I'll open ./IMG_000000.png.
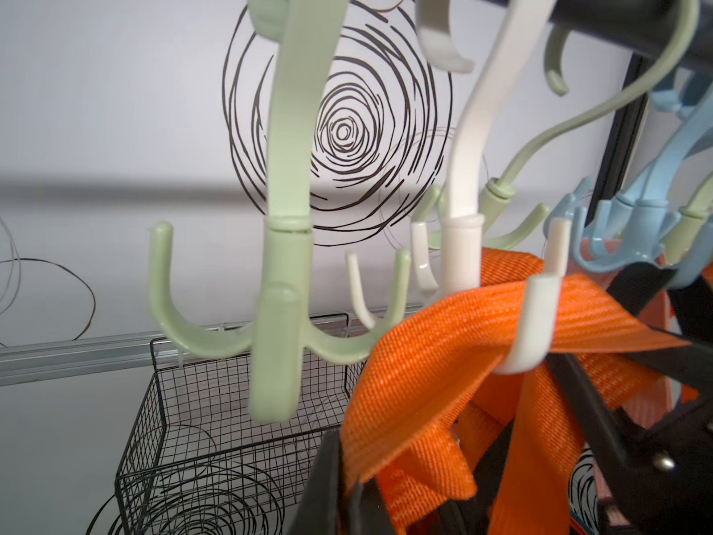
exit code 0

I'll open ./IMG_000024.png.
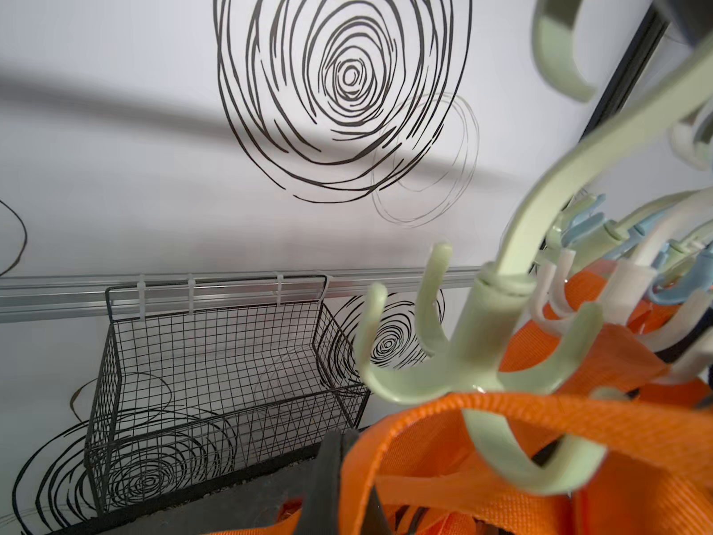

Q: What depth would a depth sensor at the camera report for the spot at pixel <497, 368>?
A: 9.8 cm
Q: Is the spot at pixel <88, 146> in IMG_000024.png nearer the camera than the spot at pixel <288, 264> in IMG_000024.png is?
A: yes
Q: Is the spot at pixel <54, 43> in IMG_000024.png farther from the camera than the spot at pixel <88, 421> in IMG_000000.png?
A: no
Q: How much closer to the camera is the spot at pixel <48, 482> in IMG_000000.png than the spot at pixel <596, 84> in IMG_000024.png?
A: 17.2 cm
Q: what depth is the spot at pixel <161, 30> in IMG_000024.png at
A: 25.6 cm
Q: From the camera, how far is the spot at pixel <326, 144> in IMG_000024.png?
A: 38.0 cm
